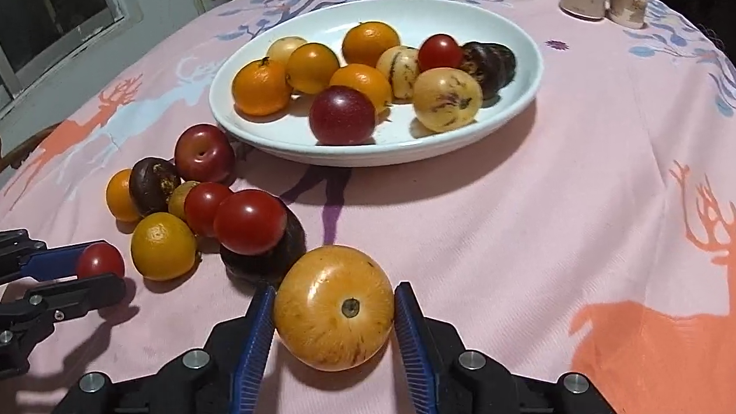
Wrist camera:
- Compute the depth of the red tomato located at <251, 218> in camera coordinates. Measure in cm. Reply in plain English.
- Measured from the camera, the red tomato located at <251, 218> is 14.6cm away.
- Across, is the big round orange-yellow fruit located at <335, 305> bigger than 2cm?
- yes
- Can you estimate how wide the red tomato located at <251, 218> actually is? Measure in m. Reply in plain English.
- Edge to edge, the red tomato located at <251, 218> spans 0.031m.
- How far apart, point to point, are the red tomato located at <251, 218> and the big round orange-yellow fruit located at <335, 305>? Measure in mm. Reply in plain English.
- The distance from the red tomato located at <251, 218> to the big round orange-yellow fruit located at <335, 305> is 56mm.
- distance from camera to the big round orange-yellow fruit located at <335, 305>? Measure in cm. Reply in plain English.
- The range from the camera to the big round orange-yellow fruit located at <335, 305> is 11.2cm.
